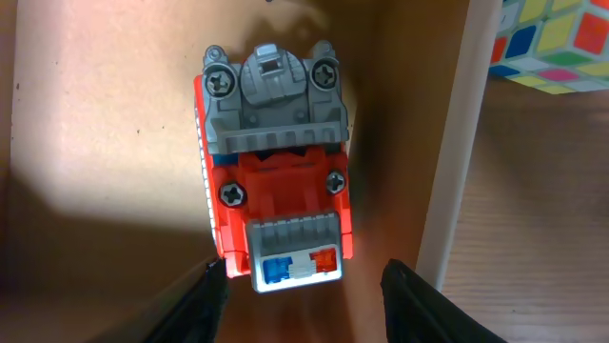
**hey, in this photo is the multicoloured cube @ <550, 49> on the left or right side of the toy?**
right

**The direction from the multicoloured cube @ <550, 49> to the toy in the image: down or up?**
down

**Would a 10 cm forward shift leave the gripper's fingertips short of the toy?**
no

